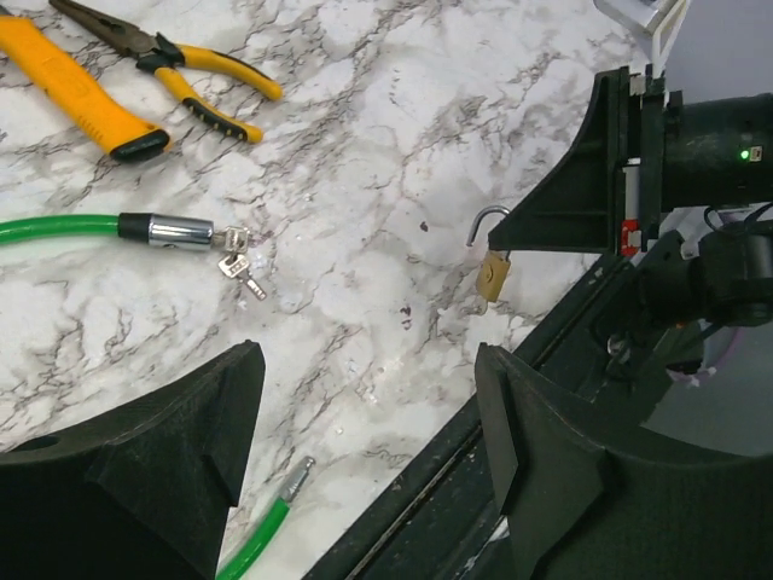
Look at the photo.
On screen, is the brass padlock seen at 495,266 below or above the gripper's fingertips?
In the image, the brass padlock seen at 495,266 is above the gripper's fingertips.
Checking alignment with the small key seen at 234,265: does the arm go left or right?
I'm going with left.
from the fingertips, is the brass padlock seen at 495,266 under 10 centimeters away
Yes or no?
No.
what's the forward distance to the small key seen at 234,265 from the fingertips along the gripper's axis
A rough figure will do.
It's 6 inches.
